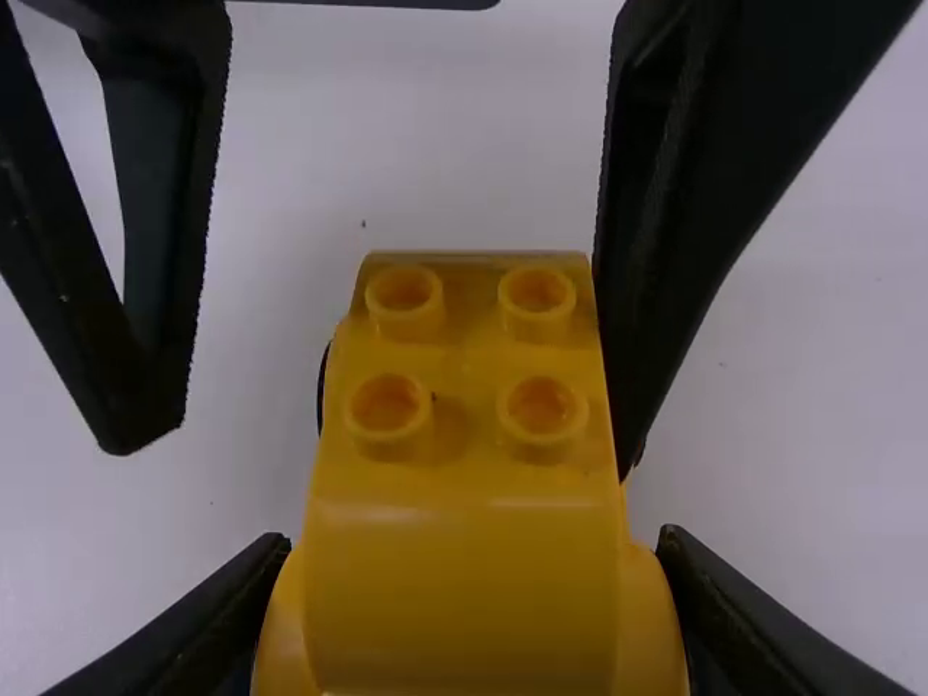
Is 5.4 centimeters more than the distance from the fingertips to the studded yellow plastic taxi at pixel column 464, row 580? Yes
